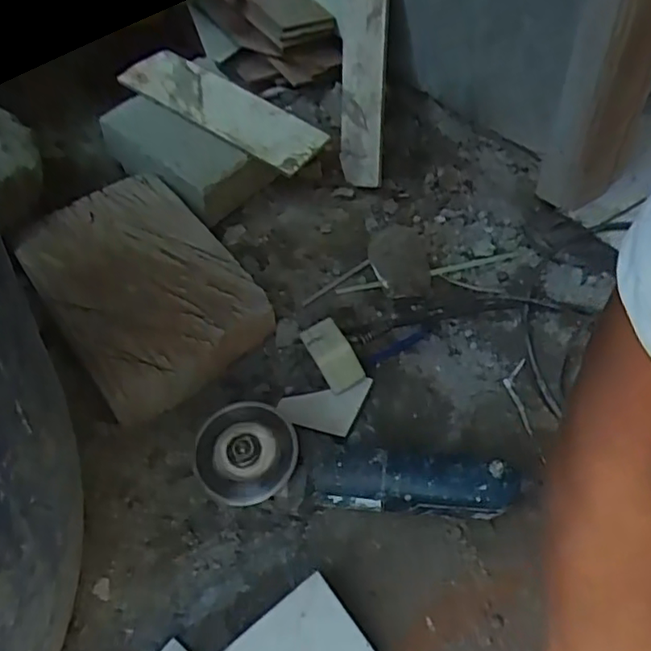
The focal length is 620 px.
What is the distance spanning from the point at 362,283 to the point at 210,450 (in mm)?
318

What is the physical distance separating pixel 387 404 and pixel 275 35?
2.250 ft

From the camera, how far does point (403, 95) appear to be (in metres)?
0.887

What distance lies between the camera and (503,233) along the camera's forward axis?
809mm

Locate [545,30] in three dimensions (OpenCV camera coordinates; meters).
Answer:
(0.238, -0.319, 0.667)

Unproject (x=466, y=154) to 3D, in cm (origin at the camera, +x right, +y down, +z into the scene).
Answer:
(19.9, -24.1, 86.8)

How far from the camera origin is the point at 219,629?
53.7 cm

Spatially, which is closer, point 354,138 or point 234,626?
point 234,626

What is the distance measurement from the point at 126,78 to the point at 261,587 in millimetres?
740

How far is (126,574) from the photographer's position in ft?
1.814

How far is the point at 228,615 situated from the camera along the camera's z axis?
1.791ft

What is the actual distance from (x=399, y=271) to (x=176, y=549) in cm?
40.5

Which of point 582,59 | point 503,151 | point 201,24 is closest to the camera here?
point 582,59

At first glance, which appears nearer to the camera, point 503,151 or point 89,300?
point 89,300

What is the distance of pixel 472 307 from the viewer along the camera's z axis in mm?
747

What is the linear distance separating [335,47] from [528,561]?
2.829 feet

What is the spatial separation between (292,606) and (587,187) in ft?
1.844

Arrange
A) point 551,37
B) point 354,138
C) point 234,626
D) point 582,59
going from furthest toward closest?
point 354,138 → point 551,37 → point 582,59 → point 234,626

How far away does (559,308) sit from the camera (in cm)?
70.6

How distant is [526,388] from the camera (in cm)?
67.1

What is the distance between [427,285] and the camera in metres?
0.762

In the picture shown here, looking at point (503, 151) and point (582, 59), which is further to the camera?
point (503, 151)

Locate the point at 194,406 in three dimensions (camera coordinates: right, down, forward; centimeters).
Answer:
(-14.6, 9.0, 68.8)
